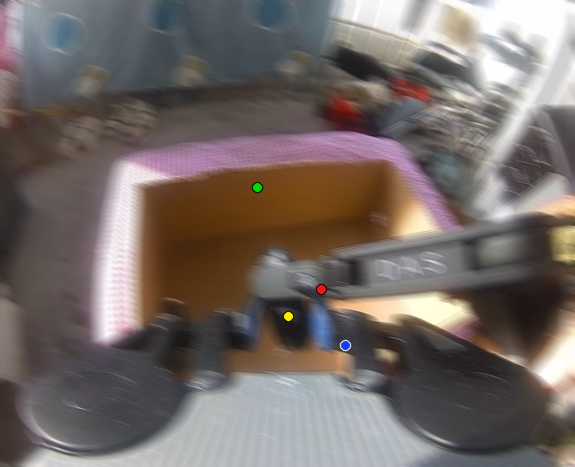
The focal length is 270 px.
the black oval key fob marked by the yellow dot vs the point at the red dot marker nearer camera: point at the red dot marker
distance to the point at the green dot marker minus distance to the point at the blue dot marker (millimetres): 183
